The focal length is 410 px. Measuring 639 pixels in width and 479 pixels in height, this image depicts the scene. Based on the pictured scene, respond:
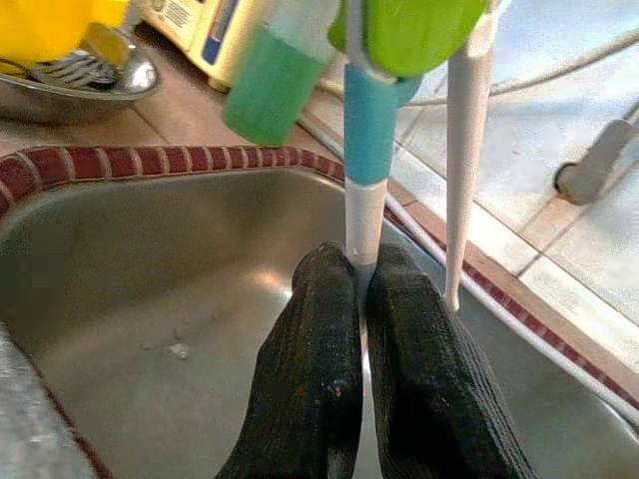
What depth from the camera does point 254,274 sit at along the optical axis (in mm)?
407

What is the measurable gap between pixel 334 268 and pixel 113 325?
0.894ft

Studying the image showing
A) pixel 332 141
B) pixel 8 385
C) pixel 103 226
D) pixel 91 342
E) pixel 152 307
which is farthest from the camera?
pixel 332 141

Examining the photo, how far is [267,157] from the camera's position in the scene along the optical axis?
0.337 m

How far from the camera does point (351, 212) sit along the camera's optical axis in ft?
0.245

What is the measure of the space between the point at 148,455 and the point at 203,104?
0.266 metres

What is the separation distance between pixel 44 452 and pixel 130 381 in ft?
0.764

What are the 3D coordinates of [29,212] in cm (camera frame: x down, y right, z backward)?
(-1.0, -12.8, -17.6)

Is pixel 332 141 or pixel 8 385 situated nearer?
pixel 8 385

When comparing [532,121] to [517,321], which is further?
[532,121]

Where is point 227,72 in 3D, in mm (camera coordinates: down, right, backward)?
(-137, -77, -334)

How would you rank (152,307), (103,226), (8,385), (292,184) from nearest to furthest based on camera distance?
(8,385) → (103,226) → (152,307) → (292,184)

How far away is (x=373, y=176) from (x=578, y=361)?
0.358m

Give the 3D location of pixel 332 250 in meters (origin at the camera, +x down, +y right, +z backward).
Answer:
(0.003, 0.003, -0.087)

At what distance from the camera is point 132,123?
24.8 centimetres

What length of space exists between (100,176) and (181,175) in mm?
56

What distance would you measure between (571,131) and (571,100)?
28 mm

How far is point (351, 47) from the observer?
55mm

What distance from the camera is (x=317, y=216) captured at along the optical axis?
39.3cm

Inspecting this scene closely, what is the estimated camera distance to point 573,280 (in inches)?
15.44

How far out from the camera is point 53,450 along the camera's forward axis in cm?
8.2

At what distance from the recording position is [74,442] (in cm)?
8.5
